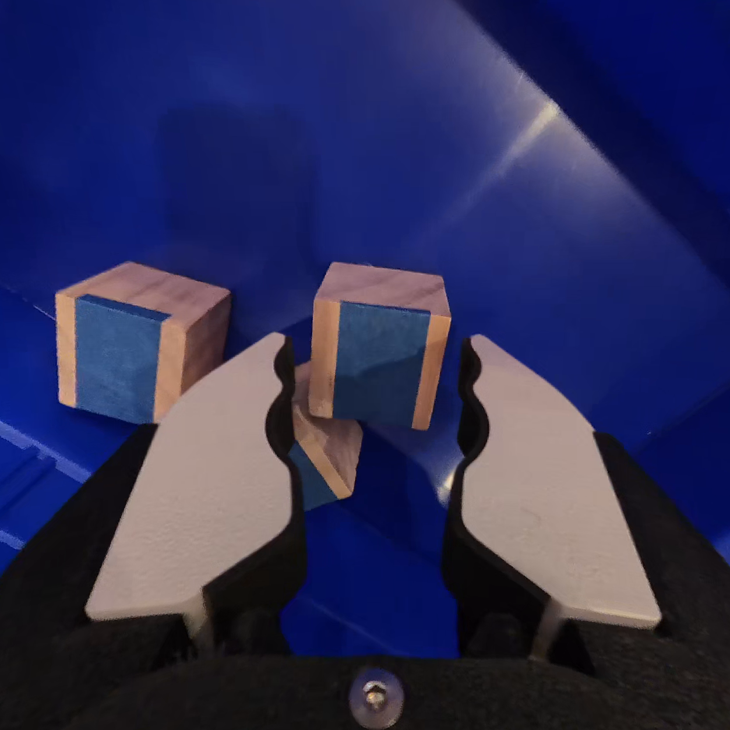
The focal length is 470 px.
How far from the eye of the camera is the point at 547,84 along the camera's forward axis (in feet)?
0.44

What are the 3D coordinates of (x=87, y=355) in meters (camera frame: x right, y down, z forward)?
(-0.083, -0.003, 0.145)

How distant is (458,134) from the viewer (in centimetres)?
14.4

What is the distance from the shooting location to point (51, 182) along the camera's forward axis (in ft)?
0.54

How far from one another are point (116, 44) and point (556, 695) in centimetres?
18.7

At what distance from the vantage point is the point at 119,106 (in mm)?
151

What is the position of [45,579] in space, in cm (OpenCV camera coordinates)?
(-4.3, 2.9, 6.5)

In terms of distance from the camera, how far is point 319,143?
14.9 cm

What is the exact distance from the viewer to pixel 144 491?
78mm

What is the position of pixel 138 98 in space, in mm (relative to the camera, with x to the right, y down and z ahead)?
(-70, -83, 149)

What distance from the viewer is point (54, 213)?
16.8 centimetres

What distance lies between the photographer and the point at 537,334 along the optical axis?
0.554 ft

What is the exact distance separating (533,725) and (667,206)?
6.04 inches

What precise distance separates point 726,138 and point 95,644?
0.535 feet

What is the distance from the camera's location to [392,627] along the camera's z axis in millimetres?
189
